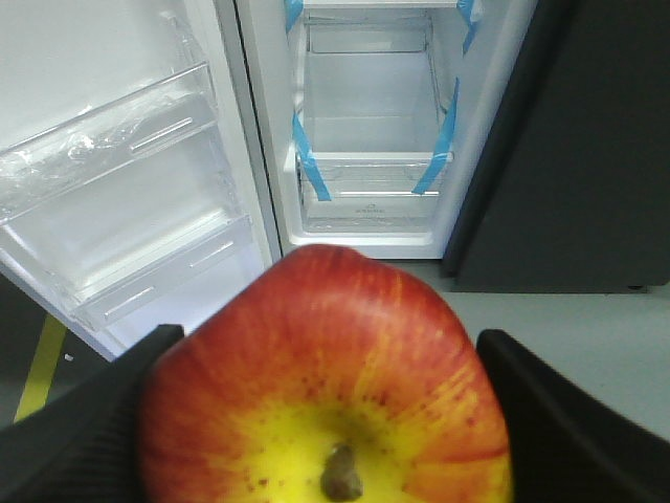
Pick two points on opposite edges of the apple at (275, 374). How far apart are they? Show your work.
True size ≈ 5.8 cm
Edge pixels: (153, 374), (485, 374)
Apparent size = 485 - 153 = 332 px
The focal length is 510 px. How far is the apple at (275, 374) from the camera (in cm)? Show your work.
Depth = focal length × true size / apparent size = 510 × 5.8 / 332 = 8.9 cm
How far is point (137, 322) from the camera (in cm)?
90.8
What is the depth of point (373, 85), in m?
1.237
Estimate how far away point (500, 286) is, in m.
1.177
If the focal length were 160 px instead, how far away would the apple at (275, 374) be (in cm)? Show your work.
Depth = focal length × true size / apparent size = 160 × 5.8 / 332 = 2.8 cm
